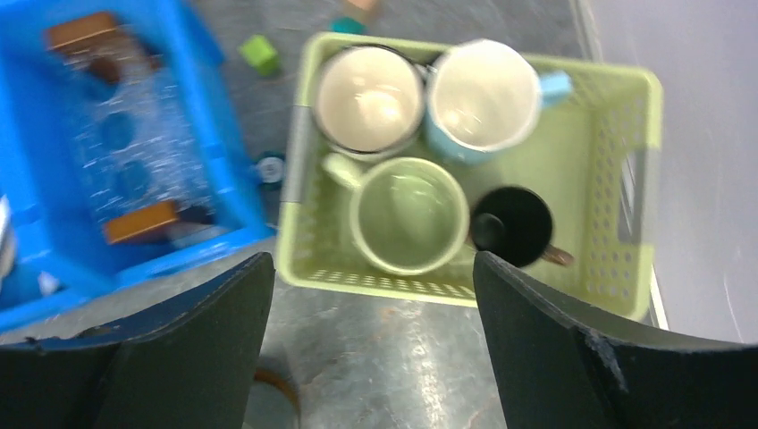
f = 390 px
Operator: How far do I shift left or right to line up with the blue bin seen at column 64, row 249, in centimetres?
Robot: About 23.3 cm left.
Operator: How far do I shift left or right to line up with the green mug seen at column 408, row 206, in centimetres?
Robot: About 3.3 cm right.
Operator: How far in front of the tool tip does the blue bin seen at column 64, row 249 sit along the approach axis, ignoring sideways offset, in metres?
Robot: Close to 0.080 m.
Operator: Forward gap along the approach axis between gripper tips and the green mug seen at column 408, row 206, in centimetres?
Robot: That'd be 16.8 cm.
